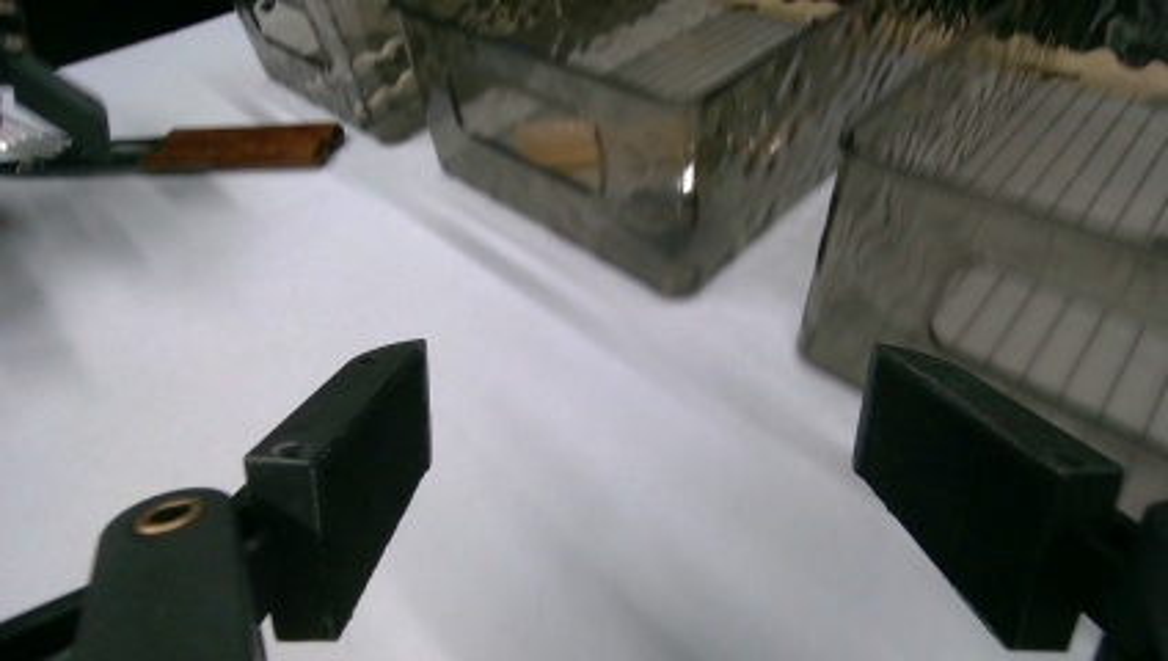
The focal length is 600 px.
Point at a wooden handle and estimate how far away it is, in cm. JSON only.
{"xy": [241, 144], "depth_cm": 30.7}
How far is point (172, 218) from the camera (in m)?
0.283
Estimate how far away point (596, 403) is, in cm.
18.9
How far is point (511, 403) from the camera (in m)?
0.192
